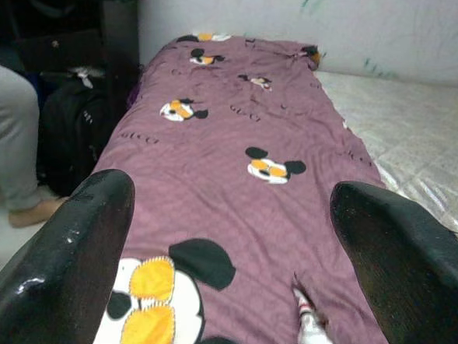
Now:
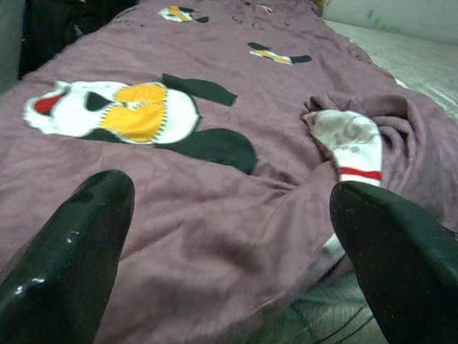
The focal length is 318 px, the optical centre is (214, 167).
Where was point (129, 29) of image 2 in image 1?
[135, 151]
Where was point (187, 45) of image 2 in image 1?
[190, 170]
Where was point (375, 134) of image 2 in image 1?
out of view
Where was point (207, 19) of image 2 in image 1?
[206, 113]
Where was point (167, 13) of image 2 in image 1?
[169, 110]
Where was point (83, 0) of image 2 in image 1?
[90, 85]
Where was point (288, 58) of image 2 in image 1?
[283, 167]
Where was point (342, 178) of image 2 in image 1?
out of view
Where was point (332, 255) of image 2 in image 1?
out of view
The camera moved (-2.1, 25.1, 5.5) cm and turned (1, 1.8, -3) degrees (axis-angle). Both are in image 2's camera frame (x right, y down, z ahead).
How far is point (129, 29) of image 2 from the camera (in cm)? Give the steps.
Match in image 1: (135, 151)
Lens distortion: small
Corrected for the turn = (135, 151) rotated by (-1, -1.8, 3) degrees = (125, 152)
Shift in y = 152 - 29 = 123 px
Pixels from centre = 152 - 167 = -15 px
Depth = (focal length * move down - pixels from centre * move ahead) / shift = (318 * 25.1 - (-15) * 5.5) / 123 = (7981.8 - (-82.5)) / 123 = 8064.3 / 123 = 65.6 cm
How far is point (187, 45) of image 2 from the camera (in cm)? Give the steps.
Match in image 1: (190, 170)
Lens distortion: small
Corrected for the turn = (190, 170) rotated by (-1, -1.8, 3) degrees = (180, 174)
Shift in y = 174 - 45 = 129 px
Pixels from centre = 174 - 167 = 7 px
Depth = (focal length * move down - pixels from centre * move ahead) / shift = (318 * 25.1 - 7 * 5.5) / 129 = (7981.8 - 38.5) / 129 = 7943.3 / 129 = 61.6 cm
